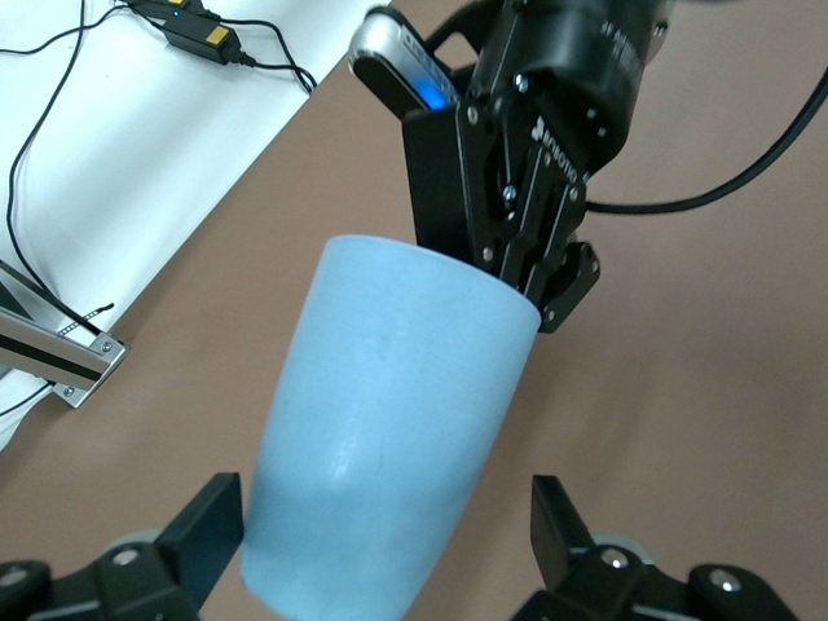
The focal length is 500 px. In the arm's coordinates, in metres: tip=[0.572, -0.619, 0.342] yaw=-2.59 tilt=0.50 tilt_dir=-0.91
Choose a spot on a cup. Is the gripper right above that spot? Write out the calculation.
Cup: at (390, 427)
Spot straight below the gripper: (386, 505)
Offset right in the picture ≈ 0.006 m
Offset up in the picture ≈ 0.019 m
Picture right, in the arm's axes = (cos(yaw), sin(yaw)) = (cos(-2.59), sin(-2.59)) = (-0.852, -0.524)
Picture up, in the arm's axes = (-sin(yaw), cos(yaw)) = (0.524, -0.852)
Move = offset right * picture right + offset up * picture up = 0.006 * (-0.852, -0.524) + 0.019 * (0.524, -0.852) = (0.005, -0.019) m
New position = tip + move = (0.572, -0.619) + (0.005, -0.019) = (0.577, -0.638) m
Length of the move = sqrt(0.005^2 + (-0.019)^2) = 0.01965 m
Lined up (within 0.02 m)? 0.01965 < 0.02, so yes
